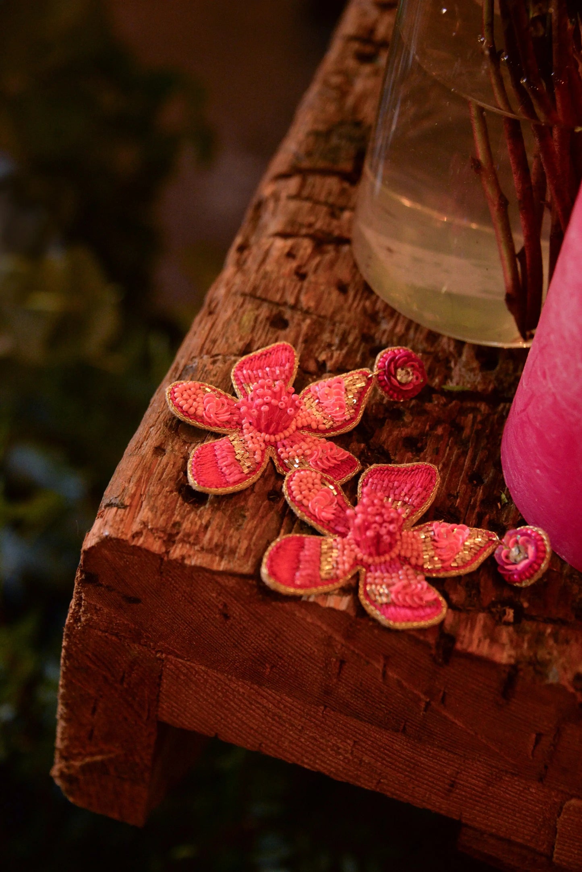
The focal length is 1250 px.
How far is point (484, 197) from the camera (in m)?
0.389
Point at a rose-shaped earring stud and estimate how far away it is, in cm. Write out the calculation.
Pixel: (523, 556)
Edges: (510, 583), (537, 527)
Apparent span = √((537 - 510)² + (583 - 527)²) = 62 px
Real span ≈ 1.7 cm
Depth = focal length · real span / apparent span = 1250 · 1.7 / 62 = 34.3 cm
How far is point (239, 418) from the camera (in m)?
0.382
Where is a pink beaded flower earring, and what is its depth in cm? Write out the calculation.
Pixel: (389, 544)
Edges: (276, 539), (549, 560)
Apparent span = √((549 - 276)² + (560 - 539)²) = 274 px
Real span ≈ 7.7 cm
Depth = focal length · real span / apparent span = 1250 · 7.7 / 274 = 35.1 cm
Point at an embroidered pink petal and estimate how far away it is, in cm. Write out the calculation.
Pixel: (305, 565)
Edges: (262, 565), (356, 567)
Apparent span = √((356 - 262)² + (567 - 565)²) = 94 px
Real span ≈ 2.6 cm
Depth = focal length · real span / apparent span = 1250 · 2.6 / 94 = 34.6 cm
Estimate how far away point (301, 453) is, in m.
0.375
